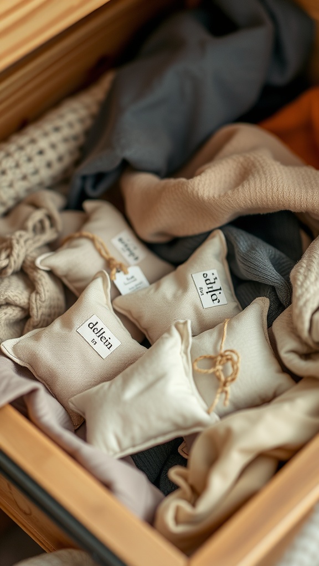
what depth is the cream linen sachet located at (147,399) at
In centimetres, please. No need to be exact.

71 cm

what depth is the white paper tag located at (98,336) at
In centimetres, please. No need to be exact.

78 cm

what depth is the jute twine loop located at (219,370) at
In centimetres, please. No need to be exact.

72 cm

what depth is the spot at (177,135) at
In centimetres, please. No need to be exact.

96 cm

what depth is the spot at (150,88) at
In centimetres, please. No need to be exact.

93 cm

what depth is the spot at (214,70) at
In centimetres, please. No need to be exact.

94 cm

